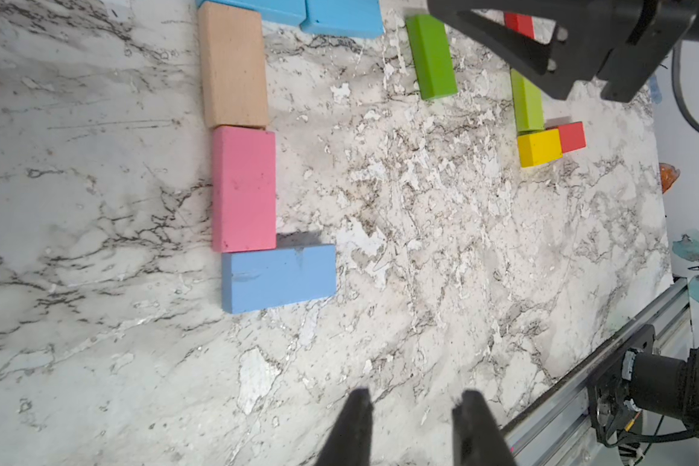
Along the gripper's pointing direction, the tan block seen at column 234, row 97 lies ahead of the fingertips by 14.6cm.
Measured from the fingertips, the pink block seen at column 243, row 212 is 14.5cm away.
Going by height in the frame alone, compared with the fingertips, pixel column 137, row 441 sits lower.
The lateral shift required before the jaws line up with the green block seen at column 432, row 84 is 1.7cm right.
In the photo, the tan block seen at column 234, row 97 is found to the left of the gripper.
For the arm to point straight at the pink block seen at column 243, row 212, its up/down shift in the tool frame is 2.2cm down.
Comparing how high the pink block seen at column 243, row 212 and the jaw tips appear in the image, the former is higher.
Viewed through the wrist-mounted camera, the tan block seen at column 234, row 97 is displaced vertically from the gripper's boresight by 2.6cm up.
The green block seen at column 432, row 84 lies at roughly 31.2cm from the camera.
